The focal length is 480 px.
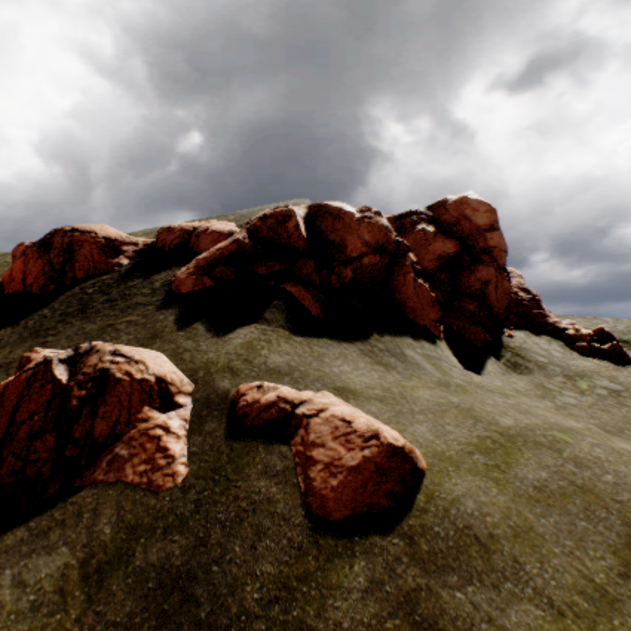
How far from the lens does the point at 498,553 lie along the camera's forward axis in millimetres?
9316

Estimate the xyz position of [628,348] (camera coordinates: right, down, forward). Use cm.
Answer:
(2862, 288, 4663)

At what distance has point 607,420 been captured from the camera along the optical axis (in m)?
18.5

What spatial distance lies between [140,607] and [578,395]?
741 inches

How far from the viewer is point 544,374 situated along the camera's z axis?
74.4ft

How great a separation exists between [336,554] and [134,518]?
4.31 metres

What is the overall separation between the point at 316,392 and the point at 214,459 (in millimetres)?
3331

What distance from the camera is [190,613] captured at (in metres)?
8.24

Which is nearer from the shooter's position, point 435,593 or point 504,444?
point 435,593

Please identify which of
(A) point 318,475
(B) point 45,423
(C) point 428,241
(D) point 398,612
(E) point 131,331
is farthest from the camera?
(C) point 428,241

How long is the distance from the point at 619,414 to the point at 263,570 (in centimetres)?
1673

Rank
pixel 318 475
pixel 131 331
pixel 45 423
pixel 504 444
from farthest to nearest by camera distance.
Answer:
1. pixel 131 331
2. pixel 504 444
3. pixel 45 423
4. pixel 318 475

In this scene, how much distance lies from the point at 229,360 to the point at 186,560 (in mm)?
6273

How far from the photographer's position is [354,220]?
66.4 feet

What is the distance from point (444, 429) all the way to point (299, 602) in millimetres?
6179

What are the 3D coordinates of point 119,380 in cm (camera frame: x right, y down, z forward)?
(-530, 174, 1247)

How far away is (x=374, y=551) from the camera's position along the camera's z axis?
8946mm

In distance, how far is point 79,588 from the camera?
8.82 m

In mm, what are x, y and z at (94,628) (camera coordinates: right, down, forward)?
(-3849, 5392, 8218)

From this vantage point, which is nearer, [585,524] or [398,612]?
[398,612]

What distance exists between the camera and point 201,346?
49.7ft

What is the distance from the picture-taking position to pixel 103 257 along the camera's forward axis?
915 inches

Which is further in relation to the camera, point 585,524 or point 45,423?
point 45,423
